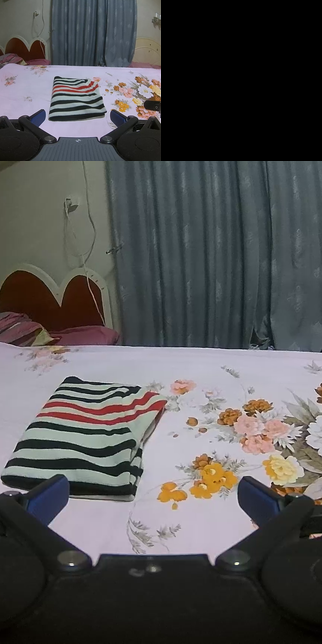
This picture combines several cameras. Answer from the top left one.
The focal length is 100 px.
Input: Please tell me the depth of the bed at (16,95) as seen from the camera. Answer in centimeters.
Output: 44.0 centimeters
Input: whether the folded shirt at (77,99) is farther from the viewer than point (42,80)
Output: no
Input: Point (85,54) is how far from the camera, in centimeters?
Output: 176.7 centimeters
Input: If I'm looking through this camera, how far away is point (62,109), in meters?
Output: 0.355 meters
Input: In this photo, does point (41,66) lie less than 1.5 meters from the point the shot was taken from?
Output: yes
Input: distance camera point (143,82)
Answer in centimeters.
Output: 62.9 centimeters
